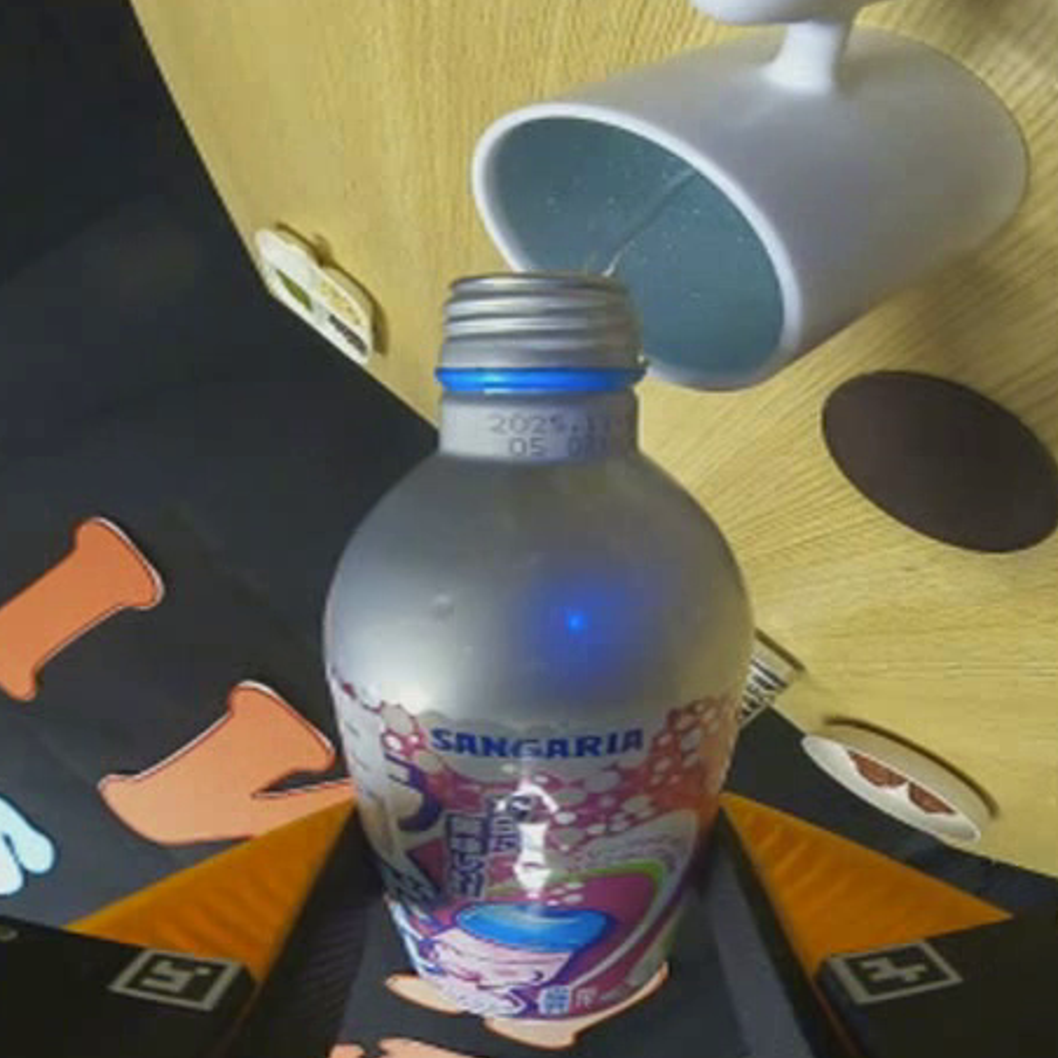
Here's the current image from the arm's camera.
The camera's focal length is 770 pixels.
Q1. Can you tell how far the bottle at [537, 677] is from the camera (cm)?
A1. 9.3

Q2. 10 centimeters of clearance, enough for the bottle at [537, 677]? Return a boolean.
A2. true

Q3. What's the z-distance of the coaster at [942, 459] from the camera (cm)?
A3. 20.5

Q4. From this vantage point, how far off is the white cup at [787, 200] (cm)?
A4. 9.0

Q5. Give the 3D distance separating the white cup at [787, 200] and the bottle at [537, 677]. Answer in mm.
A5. 81

